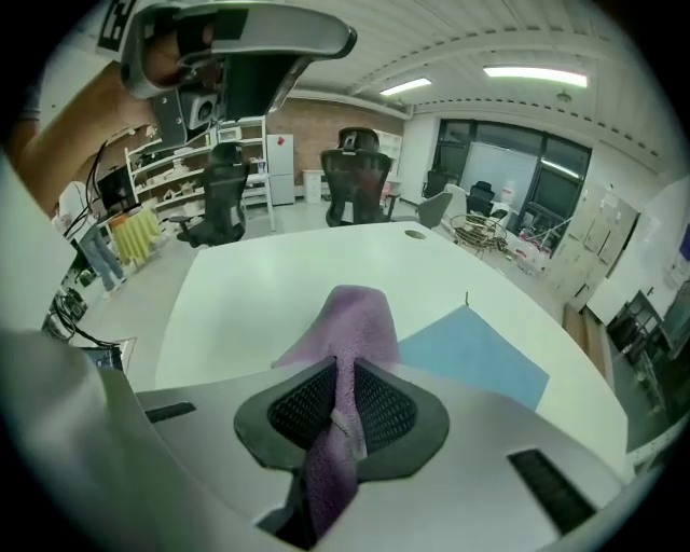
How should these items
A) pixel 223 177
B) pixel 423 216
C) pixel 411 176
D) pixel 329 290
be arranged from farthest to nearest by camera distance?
1. pixel 411 176
2. pixel 423 216
3. pixel 223 177
4. pixel 329 290

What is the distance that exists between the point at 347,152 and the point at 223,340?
3.830ft

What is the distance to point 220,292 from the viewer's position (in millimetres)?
197

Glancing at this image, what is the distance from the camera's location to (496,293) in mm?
237

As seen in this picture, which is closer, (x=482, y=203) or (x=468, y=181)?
(x=482, y=203)

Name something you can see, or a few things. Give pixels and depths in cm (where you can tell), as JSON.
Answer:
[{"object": "cloth", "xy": [350, 322]}, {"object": "notebook", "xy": [475, 360], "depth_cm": 13.3}]

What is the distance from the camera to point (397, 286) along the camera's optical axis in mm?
237

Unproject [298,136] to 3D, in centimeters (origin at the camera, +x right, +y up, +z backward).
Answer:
(-107.0, 322.5, -291.7)

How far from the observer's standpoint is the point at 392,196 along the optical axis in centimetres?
130.3

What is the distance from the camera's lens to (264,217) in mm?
2768

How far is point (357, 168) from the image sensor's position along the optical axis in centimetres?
97.3

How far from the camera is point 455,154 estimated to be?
9.541ft

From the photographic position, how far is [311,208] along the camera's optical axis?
3.242 m

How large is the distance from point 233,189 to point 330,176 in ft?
2.506

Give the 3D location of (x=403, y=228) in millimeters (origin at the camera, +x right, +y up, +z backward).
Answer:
(166, 145, -439)

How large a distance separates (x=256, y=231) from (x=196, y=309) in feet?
8.273

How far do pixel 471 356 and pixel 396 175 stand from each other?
17.801 ft

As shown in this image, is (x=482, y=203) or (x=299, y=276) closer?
(x=299, y=276)
